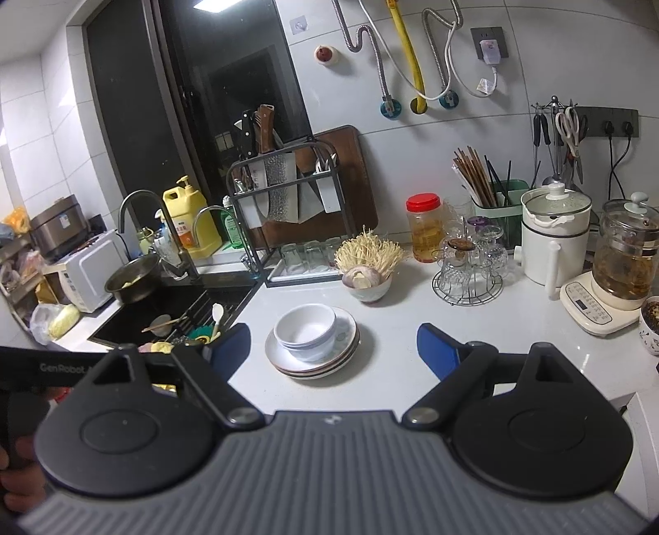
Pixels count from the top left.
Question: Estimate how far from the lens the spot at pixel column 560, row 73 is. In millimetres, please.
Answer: Around 531 millimetres.

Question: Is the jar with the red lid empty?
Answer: No, it isn't empty.

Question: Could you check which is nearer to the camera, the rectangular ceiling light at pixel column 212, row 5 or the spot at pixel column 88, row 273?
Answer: Pretty sure it's the rectangular ceiling light.

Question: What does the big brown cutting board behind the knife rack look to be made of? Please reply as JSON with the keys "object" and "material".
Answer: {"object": "cutting board", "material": "wood"}

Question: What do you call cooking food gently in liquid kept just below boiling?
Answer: Simmering

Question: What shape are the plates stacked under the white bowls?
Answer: Round

